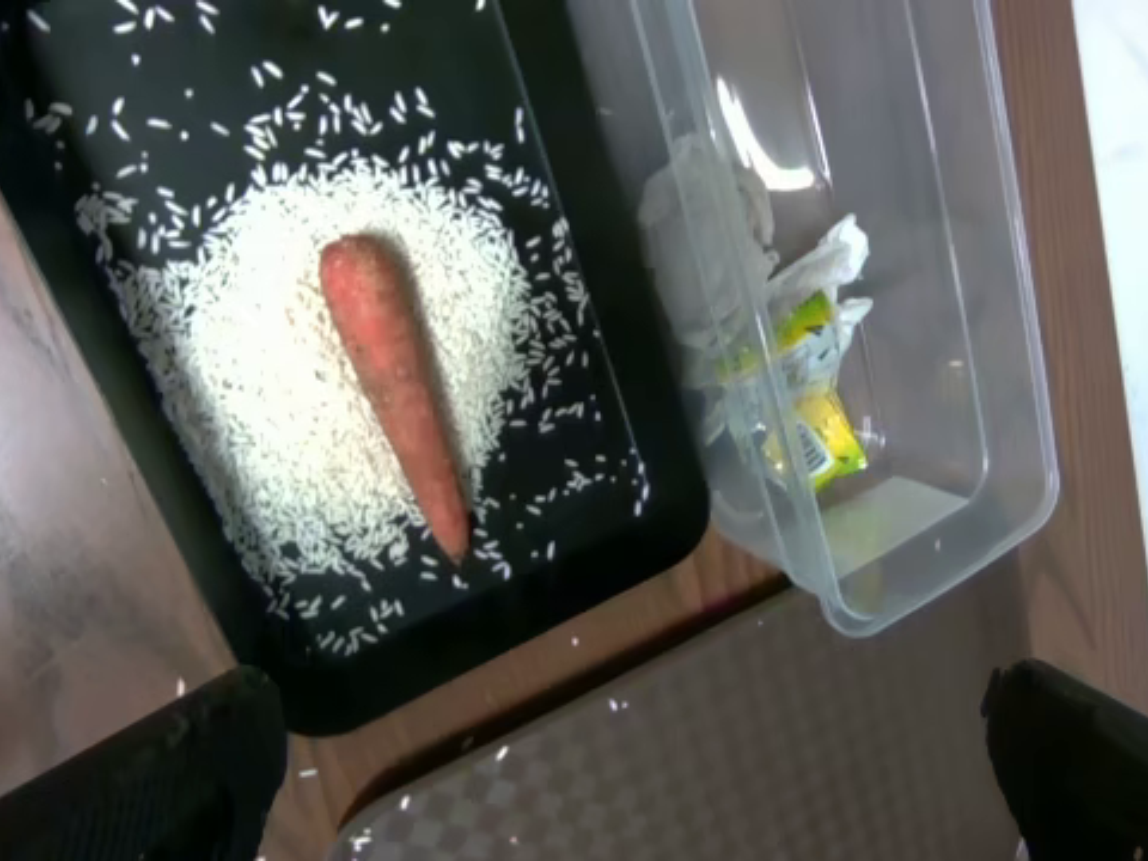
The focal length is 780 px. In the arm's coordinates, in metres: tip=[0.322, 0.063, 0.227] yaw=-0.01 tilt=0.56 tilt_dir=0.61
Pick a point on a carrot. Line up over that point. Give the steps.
Carrot: at (362, 273)
Going straight down, the gripper lands at: (355, 440)
Gap right in the image ≈ 0.001 m
Gap up in the image ≈ 0.062 m
Image right, in the arm's axes = (cos(yaw), sin(yaw)) = (cos(-0.01), sin(-0.01)) = (1.000, -0.010)
Image up, in the arm's axes = (-sin(yaw), cos(yaw)) = (0.010, 1.000)
Move = gap right × image right + gap up × image up = 0.001 × (1.000, -0.010) + 0.062 × (0.010, 1.000) = (0.002, 0.062) m
Target = tip + move = (0.322, 0.063) + (0.002, 0.062) = (0.324, 0.125) m
Distance to move = √(0.002² + 0.062²) = 0.062 m
Lined up to begin with (within 0.02 m)? 0.062 ≥ 0.02, so no
